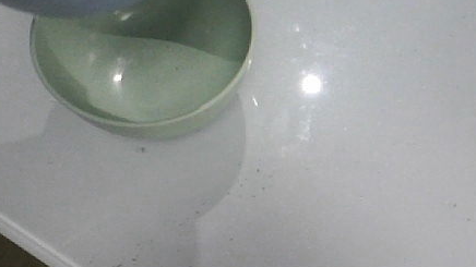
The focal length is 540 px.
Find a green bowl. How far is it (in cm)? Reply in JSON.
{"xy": [149, 69], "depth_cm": 37.4}
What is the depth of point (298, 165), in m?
0.361
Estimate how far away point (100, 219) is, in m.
0.342
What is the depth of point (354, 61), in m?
0.393
